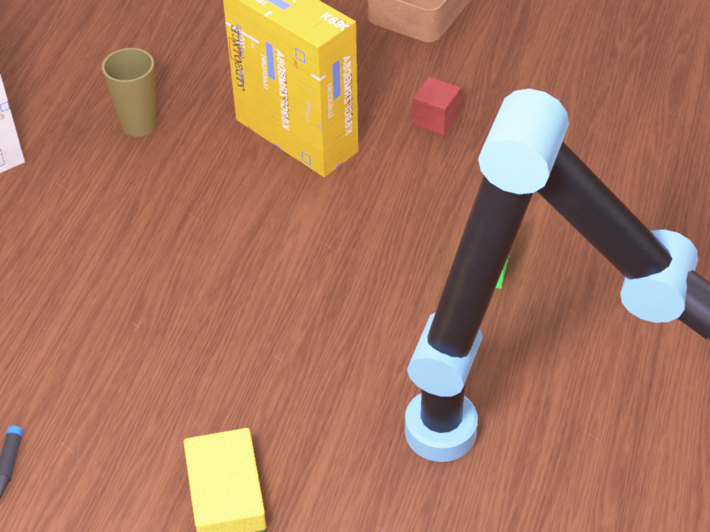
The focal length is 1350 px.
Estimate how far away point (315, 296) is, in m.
1.630
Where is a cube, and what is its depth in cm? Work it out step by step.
Position in the image: (436, 106)
Edges: (427, 128), (444, 82)
Apparent span = √((444 - 427)² + (128 - 82)²) = 49 px
Real span ≈ 6.6 cm
Distance = focal length × real span / apparent span = 1350 × 6.6 / 49 = 181.8 cm
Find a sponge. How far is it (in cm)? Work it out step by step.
Position in the image: (225, 482)
Edges: (191, 490), (258, 479)
Apparent span = √((258 - 191)² + (490 - 479)²) = 68 px
Real span ≈ 7.1 cm
Distance = focal length × real span / apparent span = 1350 × 7.1 / 68 = 141.0 cm
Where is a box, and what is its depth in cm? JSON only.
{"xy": [296, 77], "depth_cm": 167.0}
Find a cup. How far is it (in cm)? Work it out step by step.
Position in the image: (132, 89)
Edges: (127, 48), (131, 135)
Apparent span = √((131 - 127)² + (135 - 48)²) = 87 px
Real span ≈ 11.7 cm
Distance = focal length × real span / apparent span = 1350 × 11.7 / 87 = 181.6 cm
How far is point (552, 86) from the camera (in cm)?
187.4
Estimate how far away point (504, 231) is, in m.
1.193
